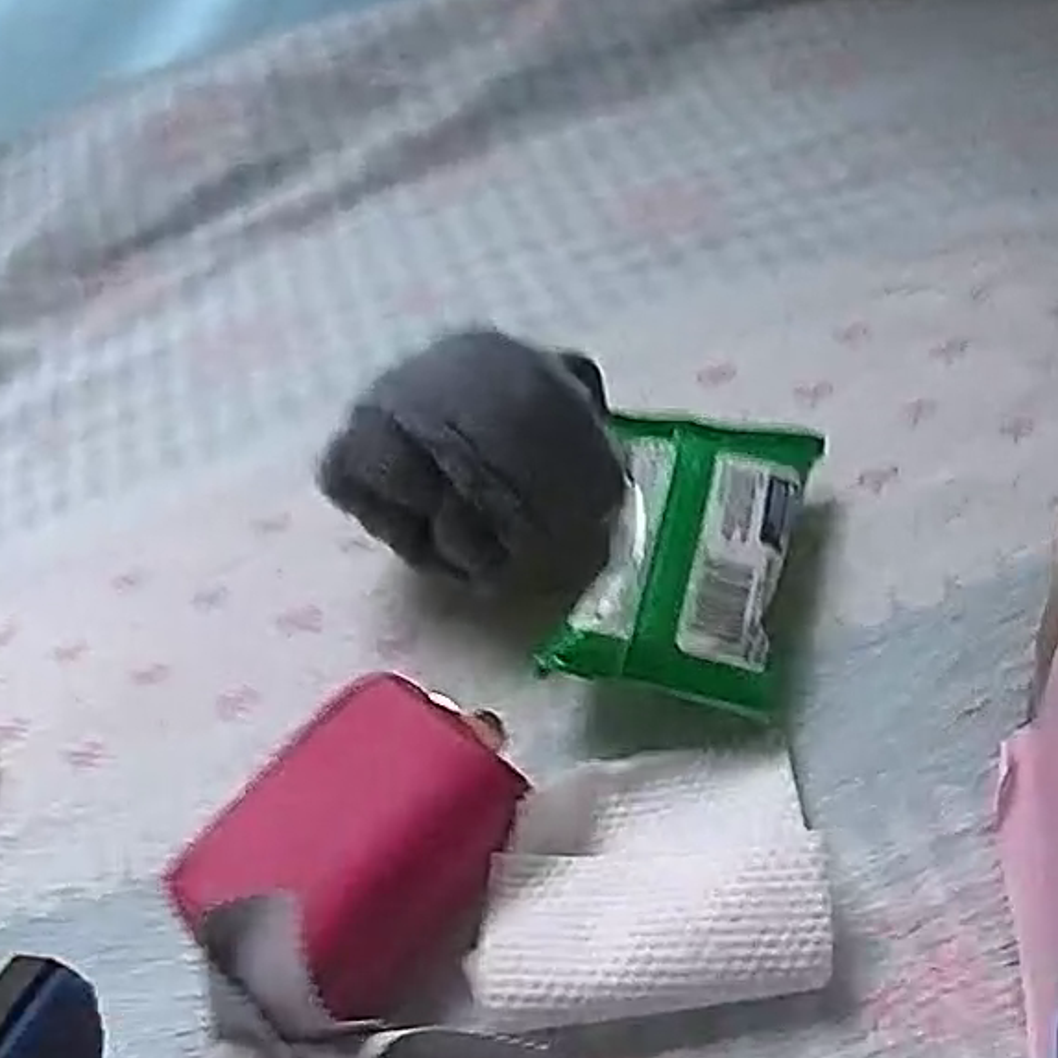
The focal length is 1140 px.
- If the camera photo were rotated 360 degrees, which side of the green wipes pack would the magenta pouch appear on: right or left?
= left
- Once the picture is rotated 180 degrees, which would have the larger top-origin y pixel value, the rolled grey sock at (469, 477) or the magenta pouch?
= the rolled grey sock
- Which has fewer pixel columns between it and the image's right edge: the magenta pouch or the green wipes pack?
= the green wipes pack
